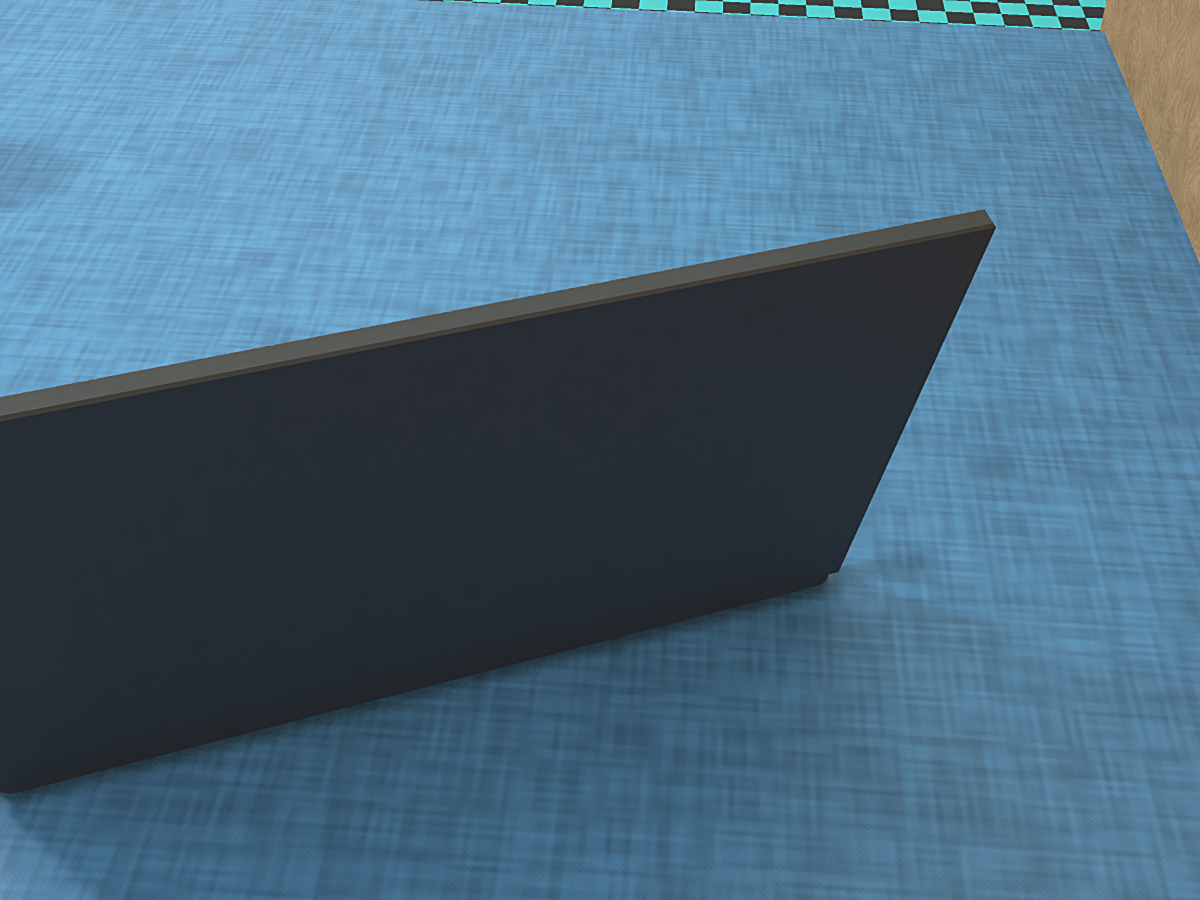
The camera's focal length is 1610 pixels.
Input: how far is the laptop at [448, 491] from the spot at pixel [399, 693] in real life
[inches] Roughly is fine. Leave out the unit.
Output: 5
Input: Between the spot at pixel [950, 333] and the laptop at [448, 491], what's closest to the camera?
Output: laptop at [448, 491]
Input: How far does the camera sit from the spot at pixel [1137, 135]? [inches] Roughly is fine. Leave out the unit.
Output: 39
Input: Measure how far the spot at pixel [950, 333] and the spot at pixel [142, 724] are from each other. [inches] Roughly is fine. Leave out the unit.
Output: 18
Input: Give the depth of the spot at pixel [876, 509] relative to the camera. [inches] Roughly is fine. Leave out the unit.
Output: 28
